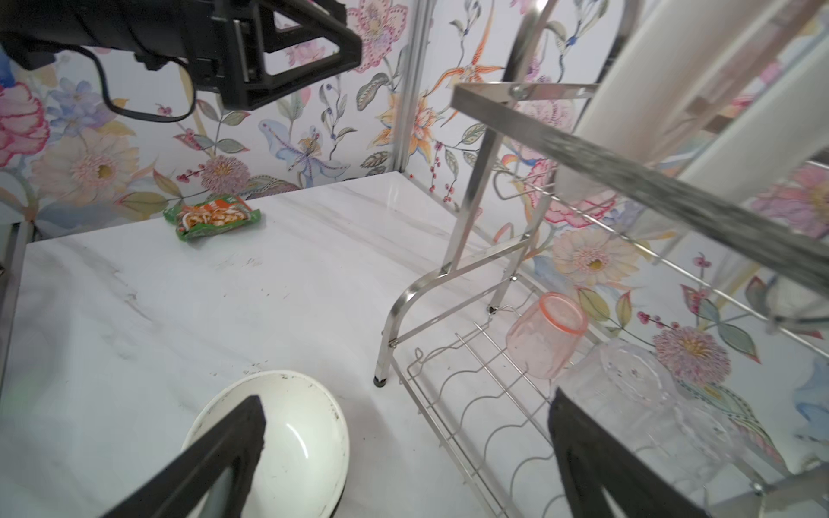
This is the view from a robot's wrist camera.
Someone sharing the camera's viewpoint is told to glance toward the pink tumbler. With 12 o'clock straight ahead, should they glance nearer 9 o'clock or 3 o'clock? 3 o'clock.
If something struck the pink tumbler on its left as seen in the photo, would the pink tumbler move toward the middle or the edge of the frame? The edge.
